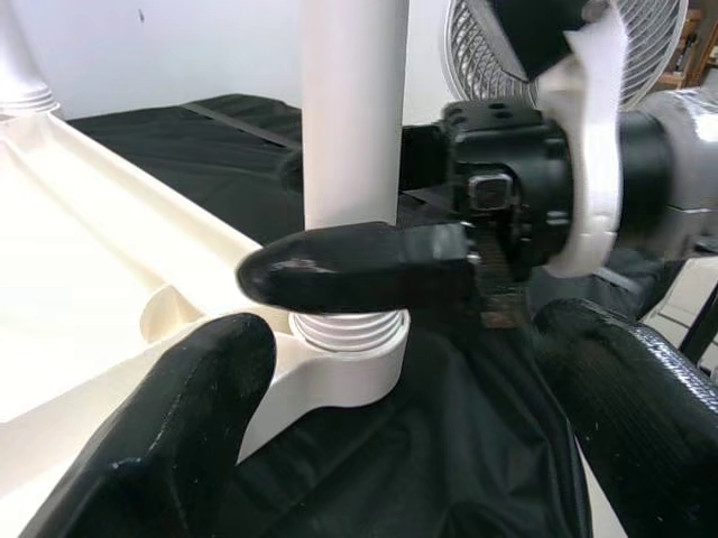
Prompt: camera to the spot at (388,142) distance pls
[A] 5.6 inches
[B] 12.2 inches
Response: A

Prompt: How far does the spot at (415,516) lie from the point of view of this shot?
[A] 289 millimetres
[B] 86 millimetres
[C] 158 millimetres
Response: C

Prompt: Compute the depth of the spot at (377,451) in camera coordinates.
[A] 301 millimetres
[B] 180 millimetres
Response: B

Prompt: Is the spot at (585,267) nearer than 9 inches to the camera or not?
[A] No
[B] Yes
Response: B

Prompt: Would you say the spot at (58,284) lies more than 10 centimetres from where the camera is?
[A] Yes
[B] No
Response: A

